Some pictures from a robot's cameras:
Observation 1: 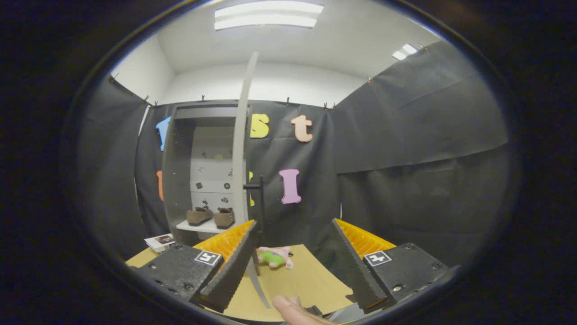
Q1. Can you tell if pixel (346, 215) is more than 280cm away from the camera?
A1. nope

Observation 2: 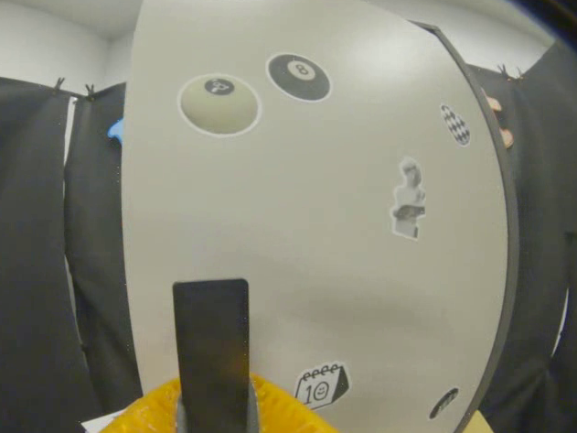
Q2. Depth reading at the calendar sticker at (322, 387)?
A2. 18.4cm

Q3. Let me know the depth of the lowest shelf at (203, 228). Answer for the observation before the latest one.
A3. 52.8cm

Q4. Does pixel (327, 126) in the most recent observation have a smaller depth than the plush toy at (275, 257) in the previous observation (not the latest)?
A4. yep

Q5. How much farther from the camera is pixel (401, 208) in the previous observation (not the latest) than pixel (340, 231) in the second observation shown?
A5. 45.2cm

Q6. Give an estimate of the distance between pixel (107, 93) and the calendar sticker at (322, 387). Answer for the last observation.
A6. 134.3cm

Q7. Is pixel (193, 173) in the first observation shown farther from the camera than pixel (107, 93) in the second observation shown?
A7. nope

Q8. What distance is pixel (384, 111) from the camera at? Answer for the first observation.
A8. 74.1cm

